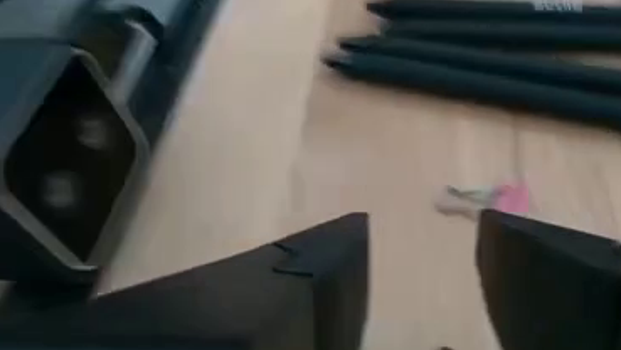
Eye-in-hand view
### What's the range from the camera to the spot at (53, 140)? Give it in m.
about 0.129 m

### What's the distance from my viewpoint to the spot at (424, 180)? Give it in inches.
about 6.3 in

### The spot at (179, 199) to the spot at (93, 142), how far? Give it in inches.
about 1.3 in

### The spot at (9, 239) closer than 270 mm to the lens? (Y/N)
Y

